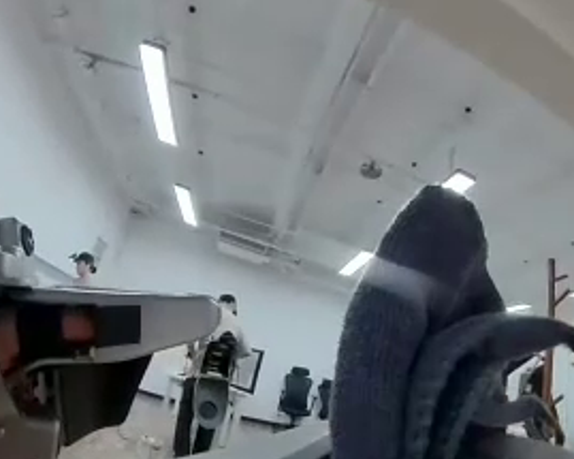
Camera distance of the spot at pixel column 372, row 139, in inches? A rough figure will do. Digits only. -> 136
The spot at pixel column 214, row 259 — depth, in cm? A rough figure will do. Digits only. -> 599
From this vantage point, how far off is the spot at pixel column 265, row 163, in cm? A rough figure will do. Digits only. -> 425
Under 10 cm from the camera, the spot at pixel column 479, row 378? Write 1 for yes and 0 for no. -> 1
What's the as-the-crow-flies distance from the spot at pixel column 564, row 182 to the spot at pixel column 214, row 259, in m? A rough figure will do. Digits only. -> 5.55
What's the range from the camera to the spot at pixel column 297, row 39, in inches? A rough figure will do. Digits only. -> 103
